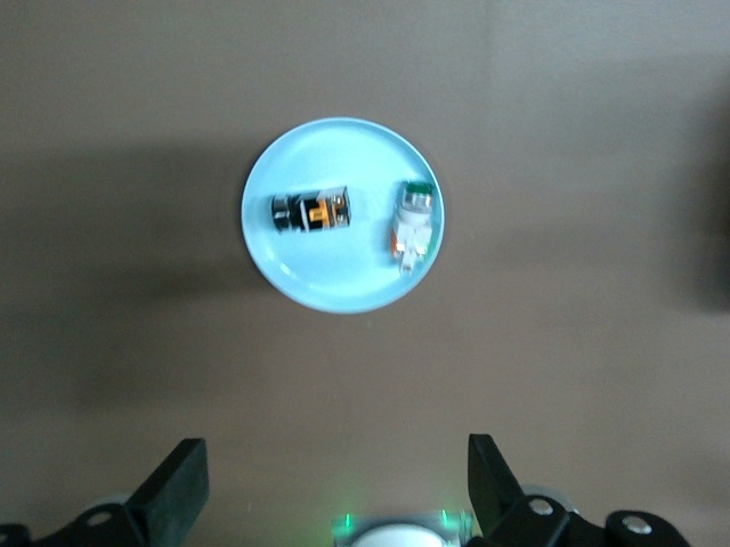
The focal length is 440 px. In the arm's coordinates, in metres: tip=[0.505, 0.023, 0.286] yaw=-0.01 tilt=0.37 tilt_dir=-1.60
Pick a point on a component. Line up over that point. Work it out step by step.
Component: at (323, 210)
Going straight down, the gripper lands at: (357, 213)
Error right in the picture ≈ -0.028 m
Error up in the picture ≈ 0.014 m
Picture right, in the arm's axes = (cos(yaw), sin(yaw)) = (cos(-0.01), sin(-0.01)) = (1.000, -0.010)
Picture up, in the arm's axes = (-sin(yaw), cos(yaw)) = (0.010, 1.000)
Move = error right × picture right + error up × picture up = -0.028 × (1.000, -0.010) + 0.014 × (0.010, 1.000) = (-0.028, 0.014) m
Target = tip + move = (0.505, 0.023) + (-0.028, 0.014) = (0.477, 0.037) m
Distance to move = √((-0.028)² + 0.014²) = 0.031 m
Lined up already (within 0.02 m)? 0.031 ≥ 0.02, so no
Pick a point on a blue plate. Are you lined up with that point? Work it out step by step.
Blue plate: at (338, 270)
Going straight down, the gripper lands at: (357, 213)
Error right in the picture ≈ -0.021 m
Error up in the picture ≈ -0.057 m
Picture right, in the arm's axes = (cos(yaw), sin(yaw)) = (cos(-0.01), sin(-0.01)) = (1.000, -0.010)
Picture up, in the arm's axes = (-sin(yaw), cos(yaw)) = (0.010, 1.000)
Move = error right × picture right + error up × picture up = -0.021 × (1.000, -0.010) + (-0.057) × (0.010, 1.000) = (-0.022, -0.057) m
Target = tip + move = (0.505, 0.023) + (-0.022, -0.057) = (0.483, -0.034) m
Distance to move = √((-0.022)² + (-0.057)²) = 0.061 m
Lined up (within 0.02 m)? 0.061 ≥ 0.02, so no
